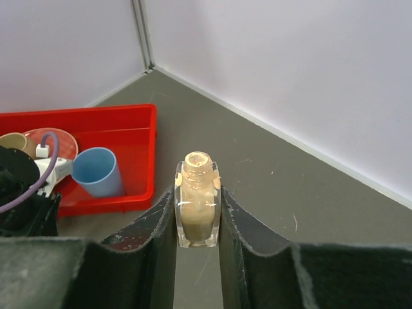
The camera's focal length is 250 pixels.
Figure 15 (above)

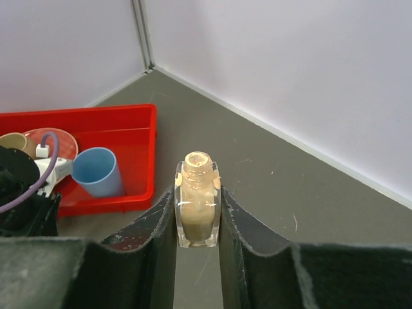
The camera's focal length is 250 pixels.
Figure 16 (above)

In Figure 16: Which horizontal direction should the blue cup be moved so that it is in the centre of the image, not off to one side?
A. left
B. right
B.
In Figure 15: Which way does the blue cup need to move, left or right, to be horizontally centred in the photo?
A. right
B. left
A.
